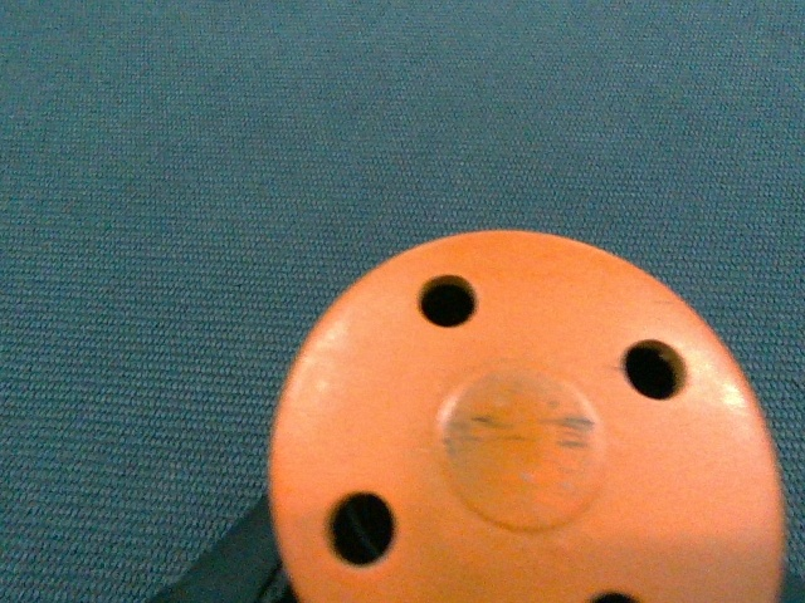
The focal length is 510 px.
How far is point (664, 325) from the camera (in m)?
0.068
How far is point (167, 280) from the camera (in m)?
0.136
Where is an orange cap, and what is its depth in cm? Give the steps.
Pixel: (516, 423)
Edges: (276, 417), (761, 417)
Span in pixels = 761 − 276 = 485 px
Actual span ≈ 6.3 cm
Distance from the camera = focal length × actual span ÷ span in pixels = 510 × 6.3 ÷ 485 = 6.6 cm
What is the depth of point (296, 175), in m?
0.151
